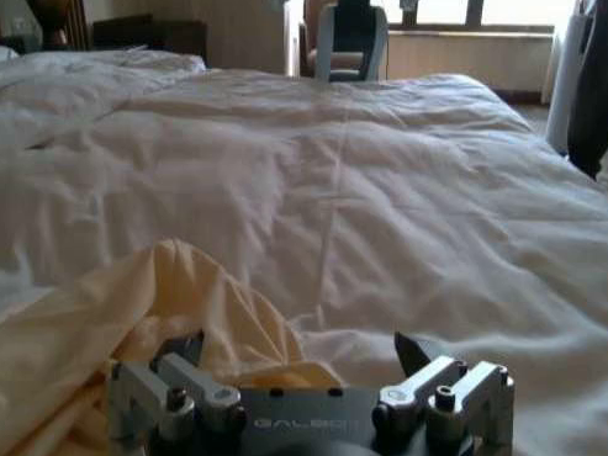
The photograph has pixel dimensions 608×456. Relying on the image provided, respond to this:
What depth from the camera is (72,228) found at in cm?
53.8

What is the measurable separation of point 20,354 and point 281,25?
3.131 metres

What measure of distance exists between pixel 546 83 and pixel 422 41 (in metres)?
1.182

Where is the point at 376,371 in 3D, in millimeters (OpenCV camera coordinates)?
(57, 86, 328)

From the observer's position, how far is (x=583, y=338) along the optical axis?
376 millimetres

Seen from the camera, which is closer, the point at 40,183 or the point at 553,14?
the point at 40,183

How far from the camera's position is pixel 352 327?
387mm

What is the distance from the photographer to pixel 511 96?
13.197ft

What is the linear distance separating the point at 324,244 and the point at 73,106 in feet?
2.423

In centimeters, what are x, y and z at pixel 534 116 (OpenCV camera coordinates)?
(203.0, -74.4, 365.7)

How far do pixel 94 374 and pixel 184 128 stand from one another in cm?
63.6

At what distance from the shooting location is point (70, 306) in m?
0.323

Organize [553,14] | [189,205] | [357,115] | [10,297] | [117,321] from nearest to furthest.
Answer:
[117,321] < [10,297] < [189,205] < [357,115] < [553,14]

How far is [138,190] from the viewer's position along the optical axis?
2.029 feet

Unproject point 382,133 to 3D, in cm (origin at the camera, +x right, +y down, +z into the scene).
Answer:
(15.7, -14.3, 81.7)

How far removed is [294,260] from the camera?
0.474 metres

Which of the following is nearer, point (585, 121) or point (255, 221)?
point (255, 221)

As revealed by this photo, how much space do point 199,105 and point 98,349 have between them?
2.689ft

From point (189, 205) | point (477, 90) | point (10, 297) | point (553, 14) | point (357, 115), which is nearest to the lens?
point (10, 297)

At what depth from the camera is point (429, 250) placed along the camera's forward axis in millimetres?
483

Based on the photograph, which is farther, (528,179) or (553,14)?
(553,14)

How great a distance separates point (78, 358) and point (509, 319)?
0.371 metres

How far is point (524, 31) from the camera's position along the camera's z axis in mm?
3958
